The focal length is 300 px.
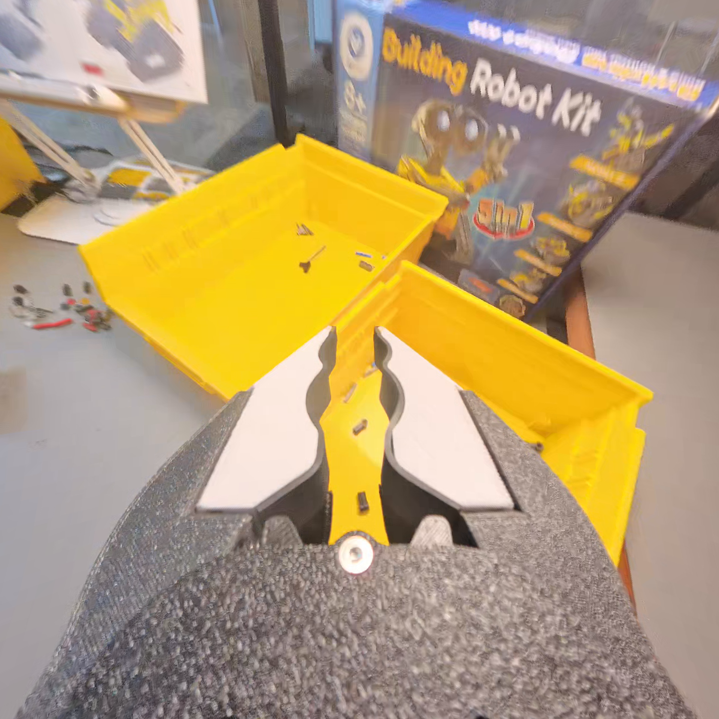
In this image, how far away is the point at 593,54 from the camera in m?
0.219

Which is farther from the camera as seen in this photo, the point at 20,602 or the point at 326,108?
the point at 326,108

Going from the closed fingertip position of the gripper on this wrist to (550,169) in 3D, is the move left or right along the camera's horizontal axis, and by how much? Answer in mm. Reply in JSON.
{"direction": "right", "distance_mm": 157}

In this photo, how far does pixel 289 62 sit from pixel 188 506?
3.649m

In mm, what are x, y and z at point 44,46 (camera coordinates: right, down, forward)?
(-265, -263, 254)

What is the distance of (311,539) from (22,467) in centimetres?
25.9

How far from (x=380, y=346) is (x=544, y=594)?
0.303ft

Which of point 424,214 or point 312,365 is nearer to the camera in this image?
point 312,365

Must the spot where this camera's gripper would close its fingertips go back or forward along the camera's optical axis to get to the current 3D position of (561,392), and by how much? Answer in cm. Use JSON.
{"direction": "forward", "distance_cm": 9.9}

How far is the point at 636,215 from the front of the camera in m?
0.398

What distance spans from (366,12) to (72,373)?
0.439 meters

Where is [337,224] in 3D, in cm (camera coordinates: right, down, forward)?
(-3.1, -19.1, 42.8)

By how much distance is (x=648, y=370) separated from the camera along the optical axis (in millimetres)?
273

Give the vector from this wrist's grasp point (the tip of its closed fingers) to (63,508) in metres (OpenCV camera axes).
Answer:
(-0.239, 0.135, 0.091)

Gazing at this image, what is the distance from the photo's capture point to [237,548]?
5.6 cm

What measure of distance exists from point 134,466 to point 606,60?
48.5 centimetres

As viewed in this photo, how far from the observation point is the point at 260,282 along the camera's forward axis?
1.236ft

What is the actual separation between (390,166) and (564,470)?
0.351 metres

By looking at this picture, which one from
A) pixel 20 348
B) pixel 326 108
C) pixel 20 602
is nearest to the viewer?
pixel 20 602

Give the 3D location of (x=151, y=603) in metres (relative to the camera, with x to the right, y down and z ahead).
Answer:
(-0.032, 0.037, 0.046)

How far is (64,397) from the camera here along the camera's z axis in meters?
0.290

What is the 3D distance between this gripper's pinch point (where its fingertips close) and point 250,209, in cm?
29.9

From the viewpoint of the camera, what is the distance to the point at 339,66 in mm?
316

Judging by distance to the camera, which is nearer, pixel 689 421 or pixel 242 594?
pixel 242 594

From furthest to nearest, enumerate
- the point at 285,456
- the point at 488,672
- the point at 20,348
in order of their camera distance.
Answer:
the point at 20,348 → the point at 285,456 → the point at 488,672

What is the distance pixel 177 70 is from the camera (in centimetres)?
25.7

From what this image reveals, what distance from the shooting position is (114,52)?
0.833ft
